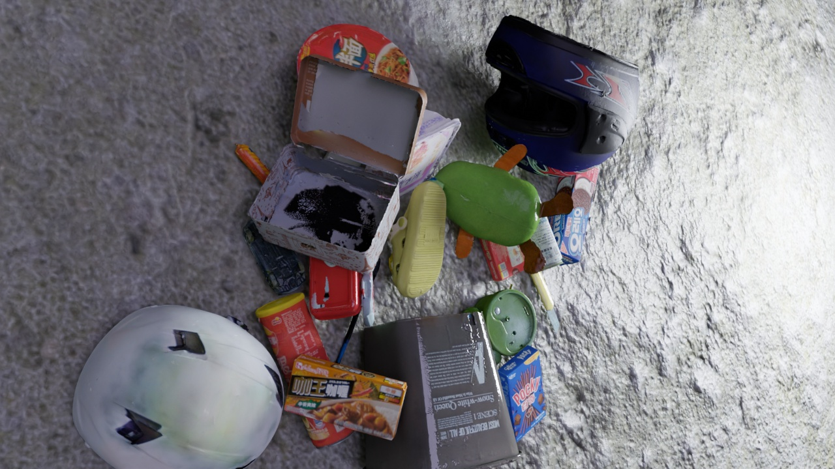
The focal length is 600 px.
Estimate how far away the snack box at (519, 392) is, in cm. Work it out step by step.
Edges: (518, 352), (527, 432)
Physical span ≈ 14.0 cm
Apparent span = √((527 − 518)² + (432 − 352)²) = 81 px
Distance from the camera = focal length × physical span ÷ apparent span = 600 × 14.0 ÷ 81 = 103.7 cm
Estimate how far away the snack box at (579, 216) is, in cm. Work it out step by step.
Edges: (582, 172), (564, 264)
Physical span ≈ 18.7 cm
Apparent span = √((582 − 564)² + (264 − 172)²) = 94 px
Distance from the camera = focal length × physical span ÷ apparent span = 600 × 18.7 ÷ 94 = 119.4 cm
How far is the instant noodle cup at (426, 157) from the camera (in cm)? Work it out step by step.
Edges: (435, 111), (402, 195)
Physical span ≈ 14.2 cm
Apparent span = √((435 − 402)² + (195 − 111)²) = 90 px
Distance from the camera = focal length × physical span ÷ apparent span = 600 × 14.2 ÷ 90 = 94.7 cm
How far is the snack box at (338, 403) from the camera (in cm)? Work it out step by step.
Edges: (290, 381), (401, 411)
Physical span ≈ 15.4 cm
Apparent span = √((401 − 290)² + (411 − 381)²) = 115 px
Distance from the camera = focal length × physical span ÷ apparent span = 600 × 15.4 ÷ 115 = 80.3 cm
